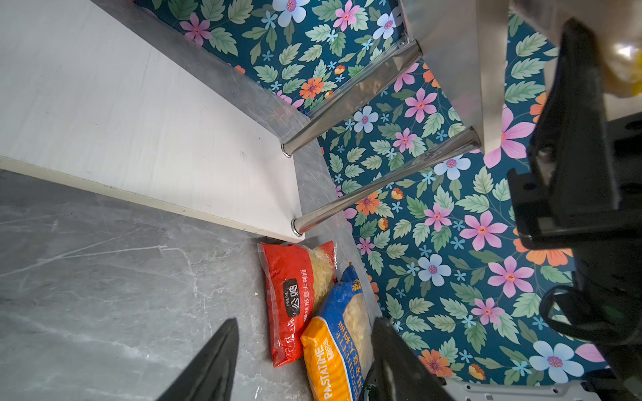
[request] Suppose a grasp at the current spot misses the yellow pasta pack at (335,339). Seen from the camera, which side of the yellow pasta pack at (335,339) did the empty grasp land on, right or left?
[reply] left
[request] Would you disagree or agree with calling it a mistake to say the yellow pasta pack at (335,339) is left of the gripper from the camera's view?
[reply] agree
